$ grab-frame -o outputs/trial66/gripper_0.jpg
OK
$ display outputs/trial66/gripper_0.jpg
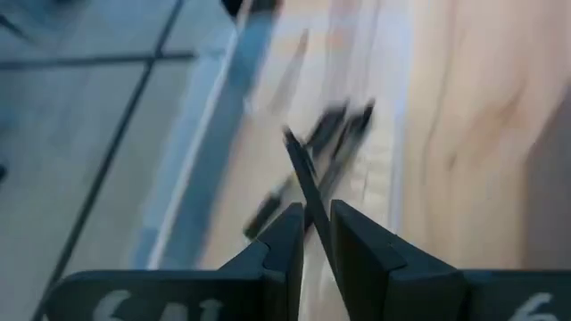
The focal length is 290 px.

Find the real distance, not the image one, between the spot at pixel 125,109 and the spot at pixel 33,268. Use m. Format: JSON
{"answer_m": 0.92}
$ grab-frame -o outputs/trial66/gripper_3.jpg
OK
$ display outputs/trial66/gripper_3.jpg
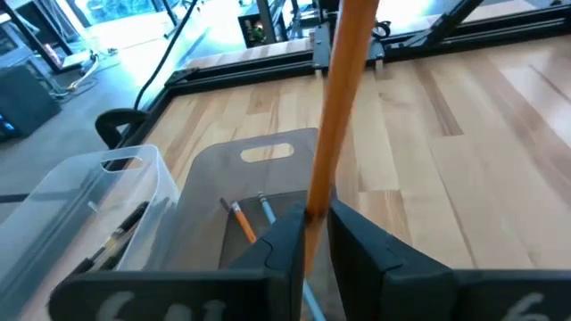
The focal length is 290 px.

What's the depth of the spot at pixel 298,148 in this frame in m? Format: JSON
{"answer_m": 0.32}
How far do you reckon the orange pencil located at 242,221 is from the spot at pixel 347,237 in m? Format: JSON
{"answer_m": 0.25}
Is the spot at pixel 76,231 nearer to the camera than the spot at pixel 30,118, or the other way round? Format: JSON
{"answer": "spot at pixel 76,231"}
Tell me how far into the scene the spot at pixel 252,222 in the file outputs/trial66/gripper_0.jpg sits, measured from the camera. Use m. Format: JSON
{"answer_m": 0.22}
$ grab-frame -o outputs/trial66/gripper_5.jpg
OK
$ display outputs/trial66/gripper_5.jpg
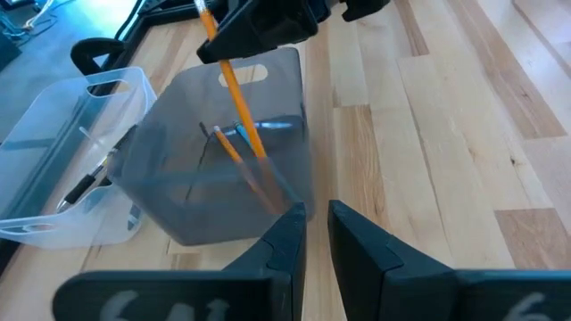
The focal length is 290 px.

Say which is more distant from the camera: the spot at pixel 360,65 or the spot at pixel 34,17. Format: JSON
{"answer": "spot at pixel 34,17"}
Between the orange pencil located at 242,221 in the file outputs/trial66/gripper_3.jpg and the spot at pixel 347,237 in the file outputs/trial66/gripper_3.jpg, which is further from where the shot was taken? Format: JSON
{"answer": "orange pencil located at 242,221 in the file outputs/trial66/gripper_3.jpg"}
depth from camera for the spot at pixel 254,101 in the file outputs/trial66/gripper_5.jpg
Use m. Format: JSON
{"answer_m": 0.34}
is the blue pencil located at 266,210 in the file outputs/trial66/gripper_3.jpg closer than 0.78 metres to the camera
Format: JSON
{"answer": true}
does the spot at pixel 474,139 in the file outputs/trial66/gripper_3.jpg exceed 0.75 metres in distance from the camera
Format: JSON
{"answer": false}
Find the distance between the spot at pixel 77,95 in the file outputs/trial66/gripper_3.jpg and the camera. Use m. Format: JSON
{"answer_m": 3.01}
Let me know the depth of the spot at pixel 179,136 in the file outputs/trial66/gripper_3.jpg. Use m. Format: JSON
{"answer_m": 0.49}
